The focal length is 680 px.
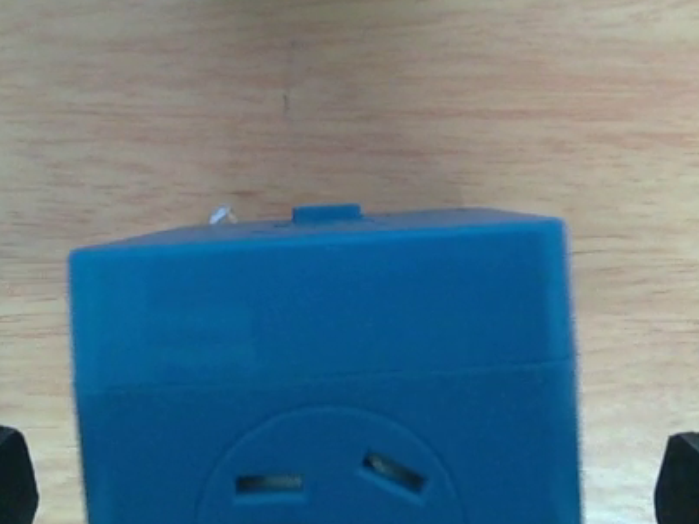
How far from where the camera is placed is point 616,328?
137mm

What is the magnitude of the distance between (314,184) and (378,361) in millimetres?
64

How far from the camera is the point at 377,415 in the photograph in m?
0.077

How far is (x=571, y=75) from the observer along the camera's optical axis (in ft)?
0.431

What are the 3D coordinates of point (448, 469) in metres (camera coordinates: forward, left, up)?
(0.077, -0.011, -0.023)

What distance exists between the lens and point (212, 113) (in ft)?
0.434

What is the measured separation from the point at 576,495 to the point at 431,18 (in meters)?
0.091

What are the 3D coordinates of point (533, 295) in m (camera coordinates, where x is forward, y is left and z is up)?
(0.076, -0.020, -0.004)

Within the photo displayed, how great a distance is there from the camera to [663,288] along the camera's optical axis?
136 millimetres

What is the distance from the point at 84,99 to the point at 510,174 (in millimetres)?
86

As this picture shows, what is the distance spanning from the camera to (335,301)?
0.076m

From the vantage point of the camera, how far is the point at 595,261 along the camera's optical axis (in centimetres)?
13.5

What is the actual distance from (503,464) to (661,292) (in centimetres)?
7.6

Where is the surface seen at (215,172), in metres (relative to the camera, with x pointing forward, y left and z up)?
(0.133, 0.026, 0.018)

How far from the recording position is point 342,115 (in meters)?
0.132

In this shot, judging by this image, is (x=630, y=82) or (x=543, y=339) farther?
(x=630, y=82)

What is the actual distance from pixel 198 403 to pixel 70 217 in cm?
7.4

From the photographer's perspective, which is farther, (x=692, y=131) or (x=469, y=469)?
(x=692, y=131)

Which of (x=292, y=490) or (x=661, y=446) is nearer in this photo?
(x=292, y=490)

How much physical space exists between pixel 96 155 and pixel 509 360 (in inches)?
3.71

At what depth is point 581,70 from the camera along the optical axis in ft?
0.430
